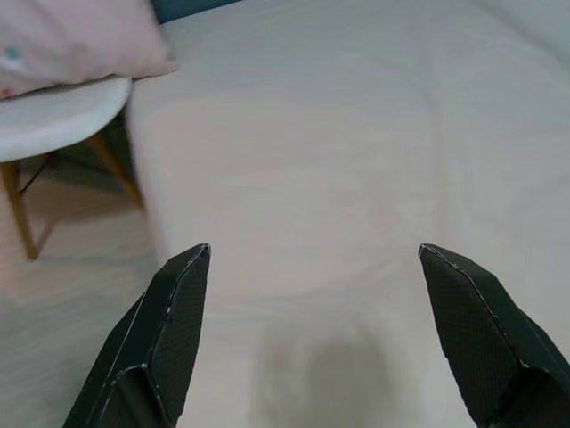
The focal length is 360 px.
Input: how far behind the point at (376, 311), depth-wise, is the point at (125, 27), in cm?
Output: 32.2 cm
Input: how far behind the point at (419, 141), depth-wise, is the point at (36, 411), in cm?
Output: 21.0 cm
